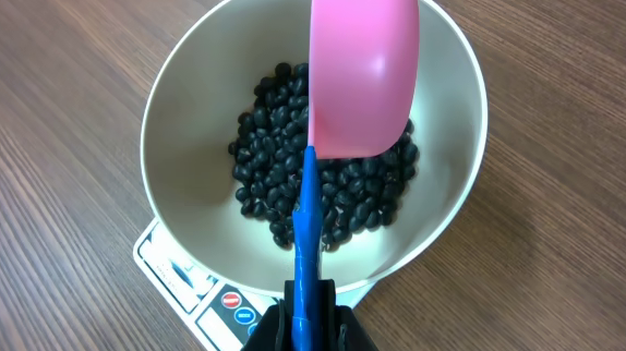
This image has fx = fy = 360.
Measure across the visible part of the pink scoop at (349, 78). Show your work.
True span ~ 3.5 cm
Edge pixels: (310, 78), (414, 78)
Apparent span = 414 - 310 = 104 px
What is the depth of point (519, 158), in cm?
23.8
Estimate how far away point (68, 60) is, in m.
0.356
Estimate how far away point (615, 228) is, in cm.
21.6
